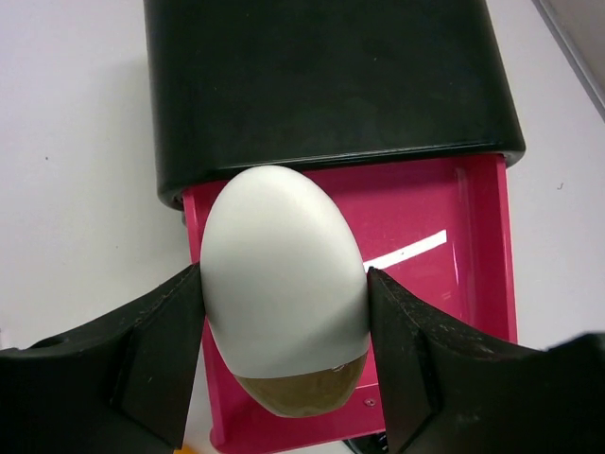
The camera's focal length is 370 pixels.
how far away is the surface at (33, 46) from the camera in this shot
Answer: 34.9 centimeters
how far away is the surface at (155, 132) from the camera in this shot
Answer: 17.6 centimeters
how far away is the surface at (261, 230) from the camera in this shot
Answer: 12.4 centimeters
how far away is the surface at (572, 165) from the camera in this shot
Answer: 39.5 centimeters
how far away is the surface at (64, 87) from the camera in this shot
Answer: 34.5 centimeters
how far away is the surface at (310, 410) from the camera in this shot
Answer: 13.9 centimeters
